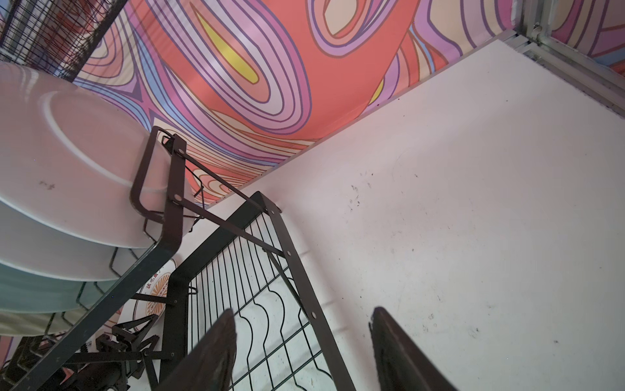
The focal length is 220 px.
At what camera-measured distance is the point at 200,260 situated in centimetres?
48.9

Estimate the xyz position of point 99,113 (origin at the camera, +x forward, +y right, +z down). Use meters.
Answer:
(0.214, -0.196, -0.075)

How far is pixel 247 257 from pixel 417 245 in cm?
30.5

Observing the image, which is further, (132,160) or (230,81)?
(230,81)

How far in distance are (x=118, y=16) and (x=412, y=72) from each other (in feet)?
1.762

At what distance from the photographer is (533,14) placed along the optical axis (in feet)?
1.172

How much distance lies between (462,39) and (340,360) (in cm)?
53.6

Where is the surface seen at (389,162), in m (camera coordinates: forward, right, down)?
(0.380, 0.157, -0.054)

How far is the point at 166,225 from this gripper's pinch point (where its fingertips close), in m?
0.146

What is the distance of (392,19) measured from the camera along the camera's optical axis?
377 millimetres

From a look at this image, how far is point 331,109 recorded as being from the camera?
0.495m

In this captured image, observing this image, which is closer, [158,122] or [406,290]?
[406,290]

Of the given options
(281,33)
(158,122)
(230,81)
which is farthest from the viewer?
(158,122)

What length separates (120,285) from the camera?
182mm

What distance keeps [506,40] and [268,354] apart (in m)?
0.622

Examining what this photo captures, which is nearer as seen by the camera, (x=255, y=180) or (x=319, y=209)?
(x=319, y=209)

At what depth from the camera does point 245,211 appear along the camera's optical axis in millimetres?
465

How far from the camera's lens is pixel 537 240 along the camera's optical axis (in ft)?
0.755

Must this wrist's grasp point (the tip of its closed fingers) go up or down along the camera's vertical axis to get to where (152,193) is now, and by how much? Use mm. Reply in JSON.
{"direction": "up", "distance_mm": 52}

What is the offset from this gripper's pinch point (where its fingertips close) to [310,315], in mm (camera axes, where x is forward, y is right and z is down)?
(174, 15, 87)

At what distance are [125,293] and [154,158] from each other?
4.91 inches

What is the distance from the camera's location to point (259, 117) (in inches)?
19.91

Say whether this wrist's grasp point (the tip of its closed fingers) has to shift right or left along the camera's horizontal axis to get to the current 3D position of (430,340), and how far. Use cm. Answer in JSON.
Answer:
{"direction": "right", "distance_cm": 14.6}

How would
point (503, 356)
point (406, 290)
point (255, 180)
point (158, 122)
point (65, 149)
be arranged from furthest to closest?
1. point (255, 180)
2. point (158, 122)
3. point (406, 290)
4. point (503, 356)
5. point (65, 149)

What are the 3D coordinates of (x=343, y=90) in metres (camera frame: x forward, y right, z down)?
(0.464, 0.092, -0.209)

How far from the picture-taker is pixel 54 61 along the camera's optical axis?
0.404m

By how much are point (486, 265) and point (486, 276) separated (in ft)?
0.039
